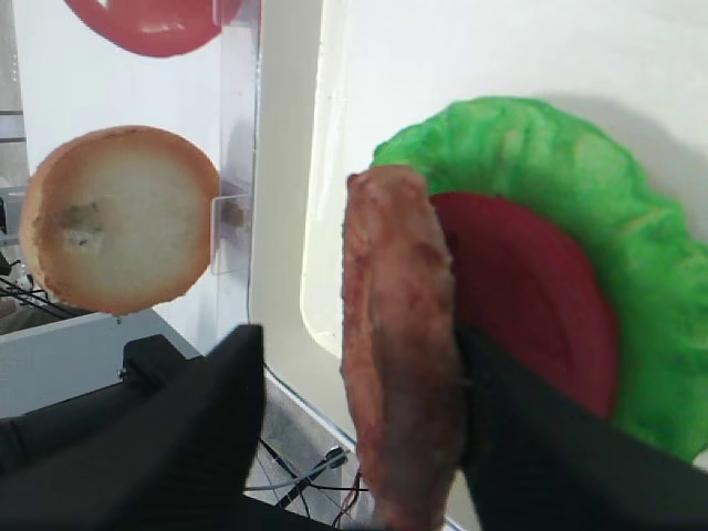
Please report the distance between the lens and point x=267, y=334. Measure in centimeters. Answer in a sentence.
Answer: From the viewpoint of this photo, point x=267, y=334 is 26.6 cm away.
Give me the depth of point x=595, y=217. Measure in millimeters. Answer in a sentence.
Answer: The range from the camera to point x=595, y=217 is 134 mm.
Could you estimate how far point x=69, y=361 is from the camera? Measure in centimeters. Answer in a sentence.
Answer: The estimated depth of point x=69, y=361 from the camera is 90.2 cm.
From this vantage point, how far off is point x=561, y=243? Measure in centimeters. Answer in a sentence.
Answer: From the lens, point x=561, y=243 is about 13.4 cm away.
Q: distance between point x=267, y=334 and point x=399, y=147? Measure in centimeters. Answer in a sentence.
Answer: The actual distance between point x=267, y=334 and point x=399, y=147 is close to 13.3 cm.
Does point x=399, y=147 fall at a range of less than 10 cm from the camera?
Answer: Nope.
